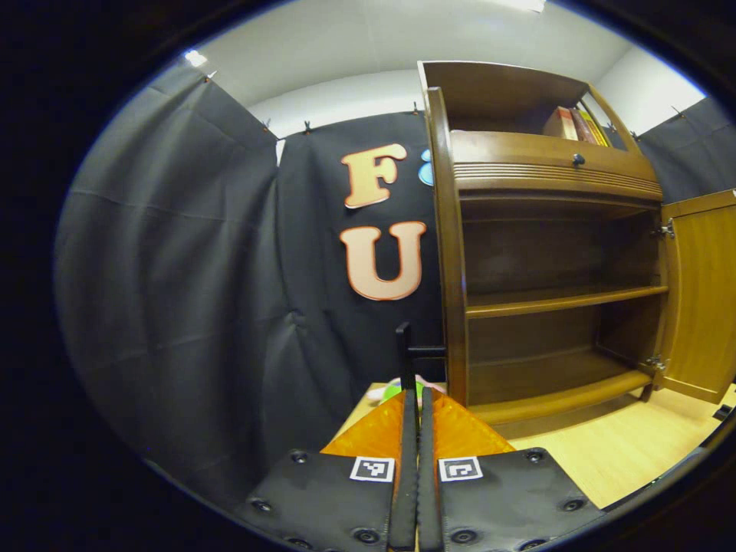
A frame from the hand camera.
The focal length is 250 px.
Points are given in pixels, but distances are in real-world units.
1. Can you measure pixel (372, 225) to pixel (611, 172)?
87.8 cm
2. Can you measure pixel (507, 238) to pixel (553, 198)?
31.3 cm
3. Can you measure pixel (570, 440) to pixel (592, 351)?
45.5 cm
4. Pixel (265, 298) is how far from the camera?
89.1 cm
